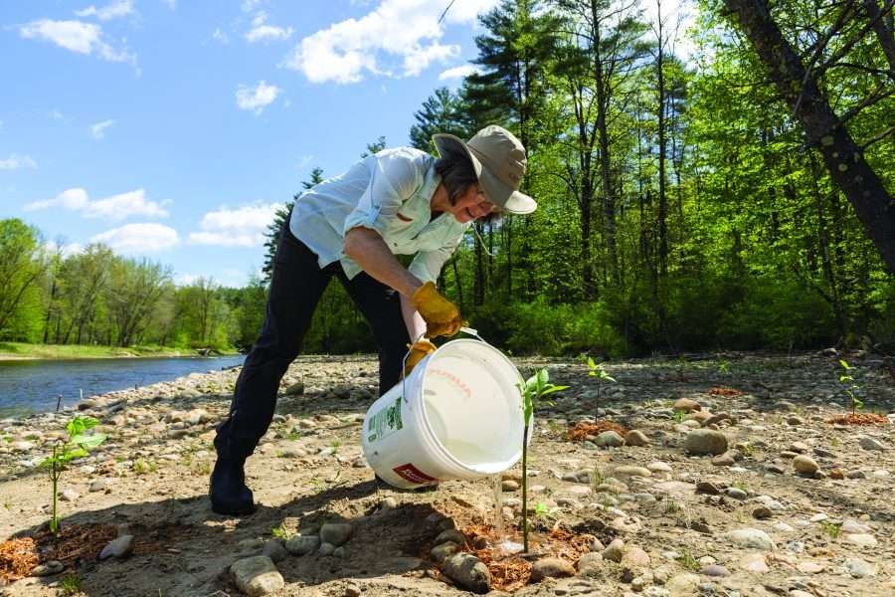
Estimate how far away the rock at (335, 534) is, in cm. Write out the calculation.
Edges: (318, 534), (351, 534)
Physical size ≈ 12.5 cm
Size in the image = 351 - 318 = 33 px
Focal length ≈ 580 px
Depth = focal length · physical size / size in the image = 580 · 12.5 / 33 = 219.7 cm
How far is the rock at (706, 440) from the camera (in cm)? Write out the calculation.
Edges: (683, 441), (729, 442)
Physical size ≈ 26.2 cm
Size in the image = √((729 - 683)² + (442 - 441)²) = 46 px
Depth = focal length · physical size / size in the image = 580 · 26.2 / 46 = 330.3 cm
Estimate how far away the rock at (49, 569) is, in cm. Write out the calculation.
Edges: (30, 574), (64, 564)
Physical size ≈ 12.4 cm
Size in the image = √((64 - 30)² + (574 - 564)²) = 35 px
Depth = focal length · physical size / size in the image = 580 · 12.4 / 35 = 205.5 cm
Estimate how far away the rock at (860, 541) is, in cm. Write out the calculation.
Edges: (846, 540), (877, 540)
Physical size ≈ 10.9 cm
Size in the image = 877 - 846 = 31 px
Depth = focal length · physical size / size in the image = 580 · 10.9 / 31 = 203.9 cm
